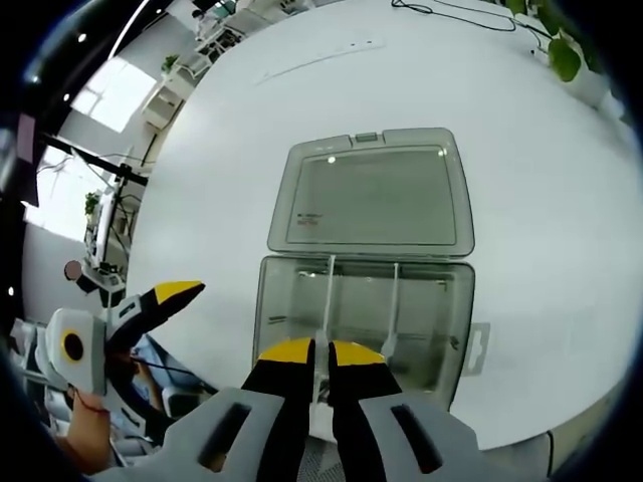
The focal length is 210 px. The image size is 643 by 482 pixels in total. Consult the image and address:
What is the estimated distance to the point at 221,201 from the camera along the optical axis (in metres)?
0.28

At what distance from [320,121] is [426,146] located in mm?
144

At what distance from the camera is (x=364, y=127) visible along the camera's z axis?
0.21 metres

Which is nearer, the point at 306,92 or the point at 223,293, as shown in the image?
the point at 223,293

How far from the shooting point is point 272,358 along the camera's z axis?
0.283 ft

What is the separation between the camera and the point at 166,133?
276.0cm

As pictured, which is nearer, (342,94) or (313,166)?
(313,166)

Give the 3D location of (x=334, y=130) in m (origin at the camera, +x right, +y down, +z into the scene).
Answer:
(0.014, -0.138, 0.228)

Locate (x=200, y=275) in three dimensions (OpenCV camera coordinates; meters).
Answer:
(-0.177, 0.044, 0.271)

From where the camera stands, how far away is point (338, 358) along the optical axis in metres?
0.09

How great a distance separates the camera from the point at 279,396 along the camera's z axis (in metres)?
0.06

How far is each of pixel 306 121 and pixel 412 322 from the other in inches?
10.50

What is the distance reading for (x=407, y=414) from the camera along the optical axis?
49 mm

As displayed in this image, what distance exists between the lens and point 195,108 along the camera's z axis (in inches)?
18.86

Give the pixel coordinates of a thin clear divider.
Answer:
(319, 344)

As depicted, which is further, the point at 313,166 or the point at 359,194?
the point at 313,166

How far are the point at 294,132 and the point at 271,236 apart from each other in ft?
0.53

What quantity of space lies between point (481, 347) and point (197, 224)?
0.38 meters
